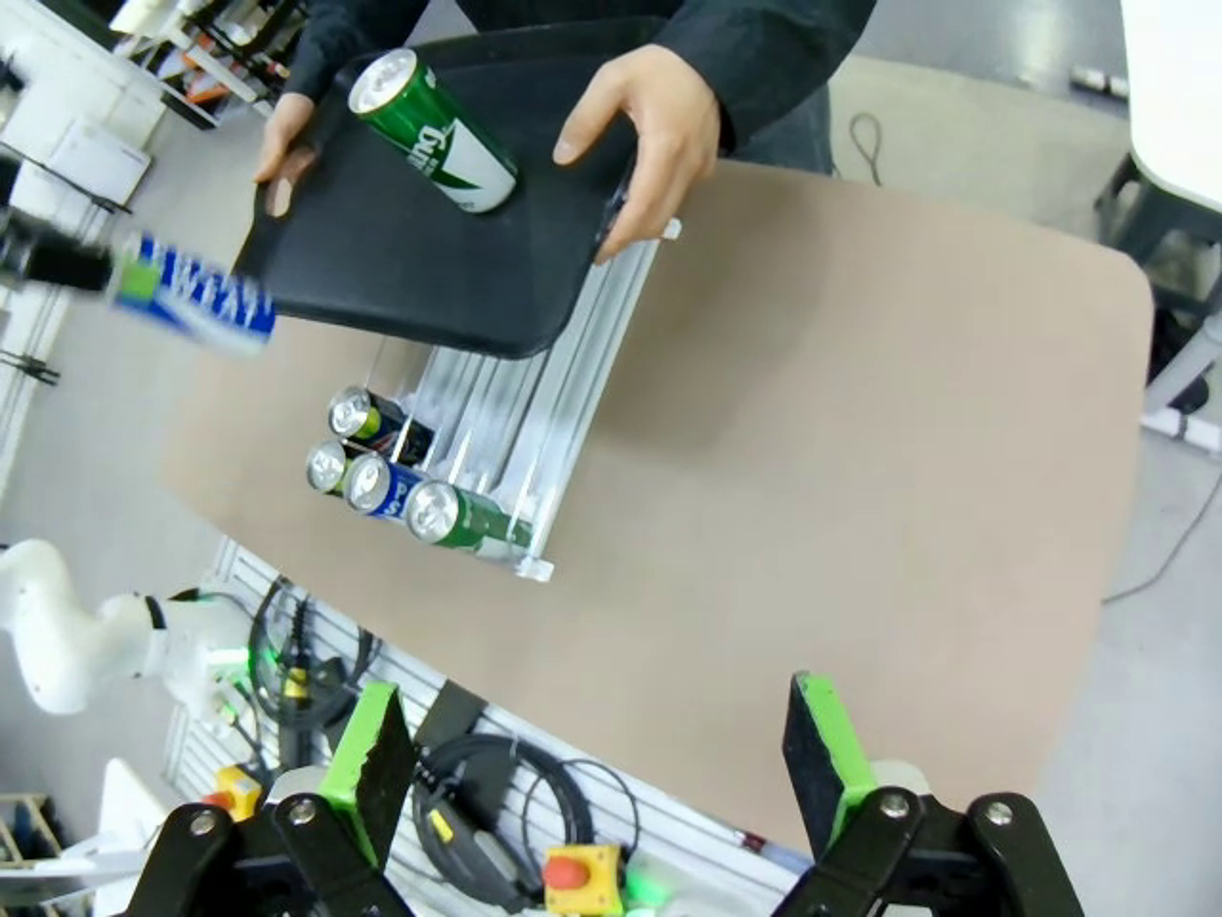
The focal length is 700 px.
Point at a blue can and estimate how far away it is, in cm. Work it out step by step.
Position in the image: (379, 486)
Edge pixels: (369, 514), (390, 465)
Apparent size = √((390 − 369)² + (514 − 465)²) = 53 px
Physical size ≈ 4.5 cm
Depth = focal length × physical size / apparent size = 700 × 4.5 / 53 = 59.4 cm
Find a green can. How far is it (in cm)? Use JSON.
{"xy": [396, 96], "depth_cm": 36.9}
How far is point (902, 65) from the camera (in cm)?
159.2
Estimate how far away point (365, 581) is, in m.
0.720
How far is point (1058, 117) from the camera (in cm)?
140.5
